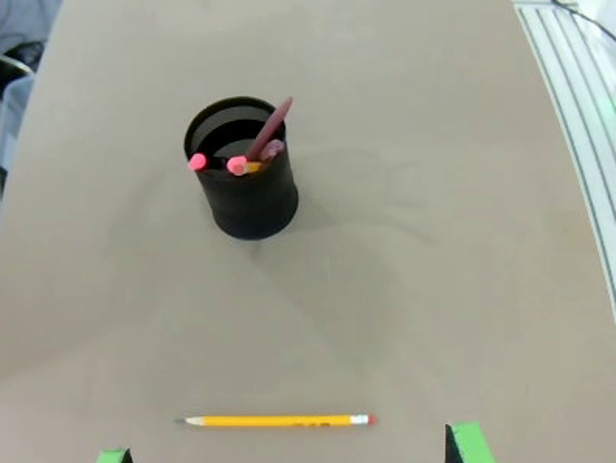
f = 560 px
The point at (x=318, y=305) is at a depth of 0.476m.
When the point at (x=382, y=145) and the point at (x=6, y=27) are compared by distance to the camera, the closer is the point at (x=382, y=145).
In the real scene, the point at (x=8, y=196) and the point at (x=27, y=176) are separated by 0.031m, point to point.
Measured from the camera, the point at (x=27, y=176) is 0.574m away.
